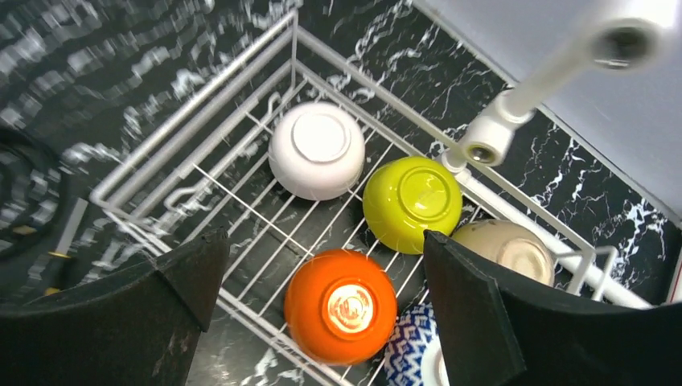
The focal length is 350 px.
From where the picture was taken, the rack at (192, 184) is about 42 cm away.
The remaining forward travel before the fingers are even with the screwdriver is 10 cm.
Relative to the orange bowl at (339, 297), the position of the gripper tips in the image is higher.
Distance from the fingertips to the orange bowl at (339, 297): 18 cm.
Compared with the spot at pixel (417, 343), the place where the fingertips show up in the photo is higher.
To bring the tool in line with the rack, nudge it left.
